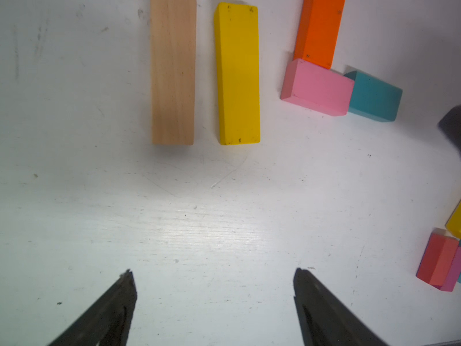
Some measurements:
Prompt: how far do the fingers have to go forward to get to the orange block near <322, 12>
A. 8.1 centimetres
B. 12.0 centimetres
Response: B. 12.0 centimetres

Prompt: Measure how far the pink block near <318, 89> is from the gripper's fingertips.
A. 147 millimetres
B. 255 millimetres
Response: A. 147 millimetres

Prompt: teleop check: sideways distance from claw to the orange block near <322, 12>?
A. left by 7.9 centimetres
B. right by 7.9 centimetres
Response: B. right by 7.9 centimetres

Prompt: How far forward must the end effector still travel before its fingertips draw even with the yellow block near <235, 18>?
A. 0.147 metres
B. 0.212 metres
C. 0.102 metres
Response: C. 0.102 metres

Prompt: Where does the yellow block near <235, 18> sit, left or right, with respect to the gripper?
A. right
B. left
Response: A. right

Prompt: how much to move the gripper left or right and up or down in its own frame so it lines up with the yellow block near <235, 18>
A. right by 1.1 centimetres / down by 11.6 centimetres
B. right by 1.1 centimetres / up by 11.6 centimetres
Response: B. right by 1.1 centimetres / up by 11.6 centimetres

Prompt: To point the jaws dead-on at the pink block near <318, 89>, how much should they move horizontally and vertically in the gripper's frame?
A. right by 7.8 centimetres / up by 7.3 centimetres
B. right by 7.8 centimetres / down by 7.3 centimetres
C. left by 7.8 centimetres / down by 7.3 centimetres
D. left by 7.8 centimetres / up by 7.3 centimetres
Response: A. right by 7.8 centimetres / up by 7.3 centimetres

